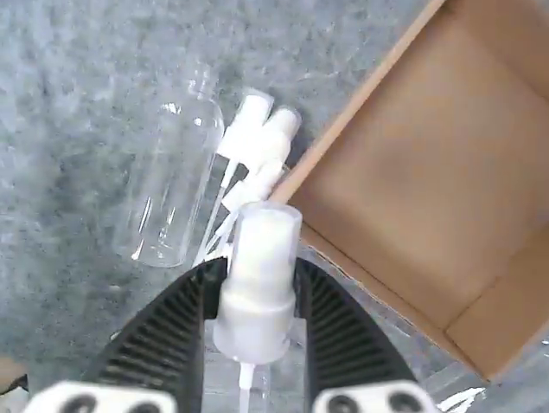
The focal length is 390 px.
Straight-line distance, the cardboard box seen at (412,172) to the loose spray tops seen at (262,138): 3.9 inches.
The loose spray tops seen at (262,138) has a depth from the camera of 9.5 inches.
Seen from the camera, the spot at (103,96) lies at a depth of 9.6 inches.
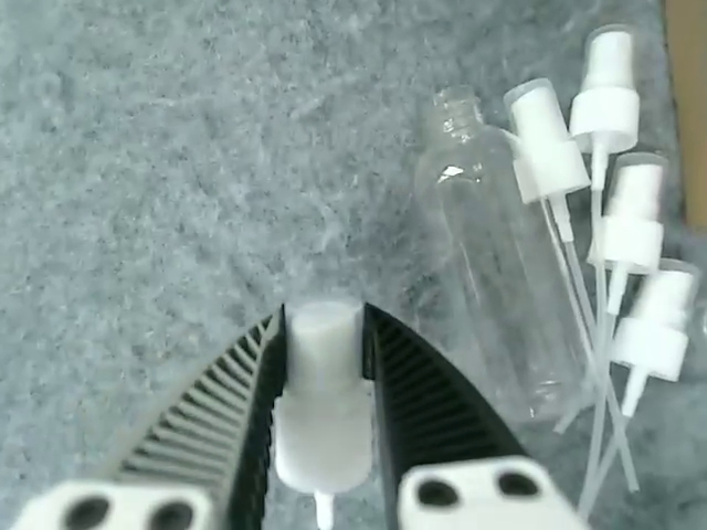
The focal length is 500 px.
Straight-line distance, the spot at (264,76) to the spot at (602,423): 7.8 inches.
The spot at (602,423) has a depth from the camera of 7.5 inches.
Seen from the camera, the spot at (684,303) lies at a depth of 7.2 inches.
